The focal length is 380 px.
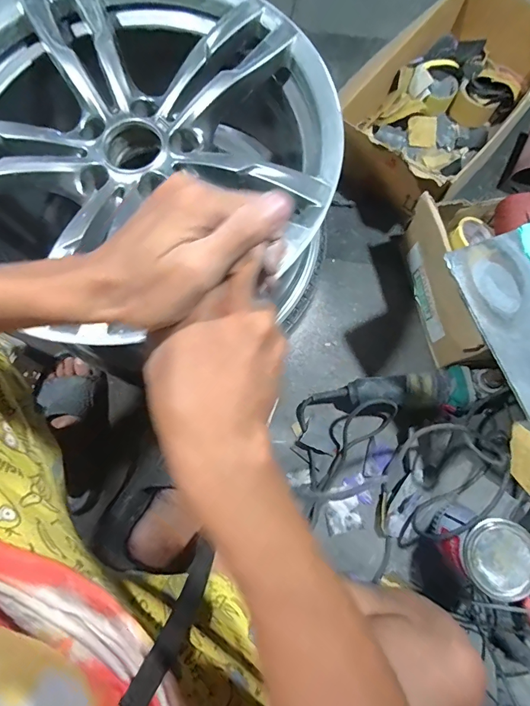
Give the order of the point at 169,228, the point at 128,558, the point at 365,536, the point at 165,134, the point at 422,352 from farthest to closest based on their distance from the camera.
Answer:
the point at 422,352 → the point at 365,536 → the point at 128,558 → the point at 165,134 → the point at 169,228

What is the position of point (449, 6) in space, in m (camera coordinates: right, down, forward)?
(0.398, -0.751, 0.756)

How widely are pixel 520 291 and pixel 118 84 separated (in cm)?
60.9

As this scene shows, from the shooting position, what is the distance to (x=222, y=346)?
0.716ft

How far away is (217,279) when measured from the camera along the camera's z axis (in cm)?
20.3

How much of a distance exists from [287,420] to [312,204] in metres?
0.420

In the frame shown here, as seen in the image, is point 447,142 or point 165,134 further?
point 447,142

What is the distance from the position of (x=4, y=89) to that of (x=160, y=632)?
0.666m

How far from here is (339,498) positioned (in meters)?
0.683

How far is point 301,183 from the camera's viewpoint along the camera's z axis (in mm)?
409

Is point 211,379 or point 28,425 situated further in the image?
point 28,425

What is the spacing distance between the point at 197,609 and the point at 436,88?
3.296ft

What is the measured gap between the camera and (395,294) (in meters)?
0.766

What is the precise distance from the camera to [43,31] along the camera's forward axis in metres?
0.435

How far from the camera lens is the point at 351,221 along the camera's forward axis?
78.4 centimetres

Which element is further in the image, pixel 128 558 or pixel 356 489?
pixel 356 489

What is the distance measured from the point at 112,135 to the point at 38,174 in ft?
0.320

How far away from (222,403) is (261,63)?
17.22 inches

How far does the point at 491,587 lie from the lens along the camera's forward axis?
0.527 metres

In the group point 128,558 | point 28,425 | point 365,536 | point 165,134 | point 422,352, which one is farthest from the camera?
point 422,352

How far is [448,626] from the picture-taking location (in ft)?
1.462

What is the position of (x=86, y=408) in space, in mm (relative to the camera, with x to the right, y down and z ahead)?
(-300, 90, 662)

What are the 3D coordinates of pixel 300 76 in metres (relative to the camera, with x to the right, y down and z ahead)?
(0.045, -0.346, 0.449)
